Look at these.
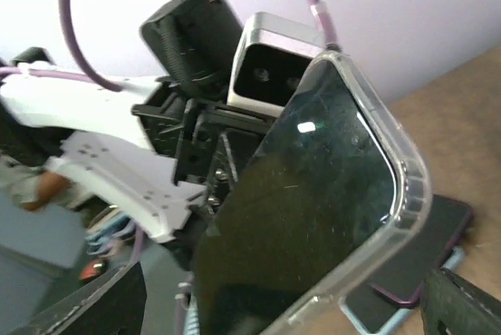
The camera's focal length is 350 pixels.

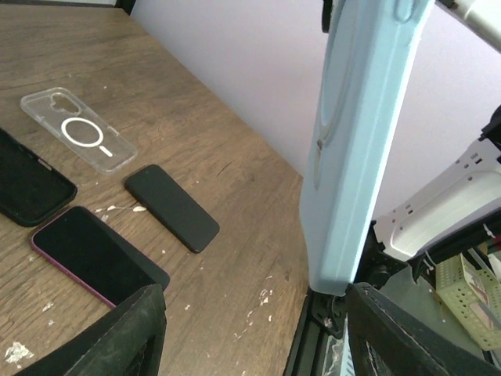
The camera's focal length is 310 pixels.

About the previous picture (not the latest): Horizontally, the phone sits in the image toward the right.
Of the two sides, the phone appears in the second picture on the left.
